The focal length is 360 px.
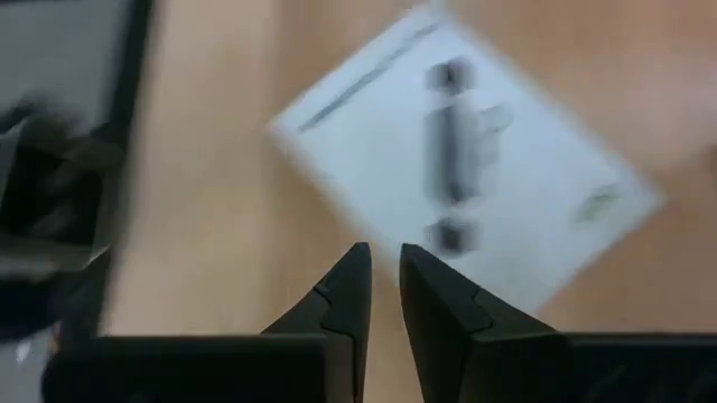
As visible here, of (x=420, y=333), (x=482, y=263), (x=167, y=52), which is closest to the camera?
(x=420, y=333)

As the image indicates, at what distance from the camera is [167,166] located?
0.529 feet

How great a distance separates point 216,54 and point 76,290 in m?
0.12

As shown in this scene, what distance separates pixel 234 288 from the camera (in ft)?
0.47

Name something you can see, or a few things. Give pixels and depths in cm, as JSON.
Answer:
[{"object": "blurred card", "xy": [459, 168], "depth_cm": 14.4}]

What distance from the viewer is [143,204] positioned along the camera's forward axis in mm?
158

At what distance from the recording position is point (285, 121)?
160mm

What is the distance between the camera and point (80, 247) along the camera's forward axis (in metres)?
0.14

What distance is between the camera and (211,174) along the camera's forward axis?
15.8 cm

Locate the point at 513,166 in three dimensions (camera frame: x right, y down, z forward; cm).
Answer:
(6.1, -1.4, 14.2)

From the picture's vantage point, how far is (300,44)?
170 mm

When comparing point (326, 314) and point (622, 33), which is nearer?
point (326, 314)

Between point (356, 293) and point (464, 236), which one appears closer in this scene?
point (356, 293)

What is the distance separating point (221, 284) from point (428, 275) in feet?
0.31

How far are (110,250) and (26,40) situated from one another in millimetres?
129

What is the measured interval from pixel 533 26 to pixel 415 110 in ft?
0.22

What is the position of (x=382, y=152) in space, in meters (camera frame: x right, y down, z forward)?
(0.011, -0.020, 0.149)

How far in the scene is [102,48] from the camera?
18.2cm
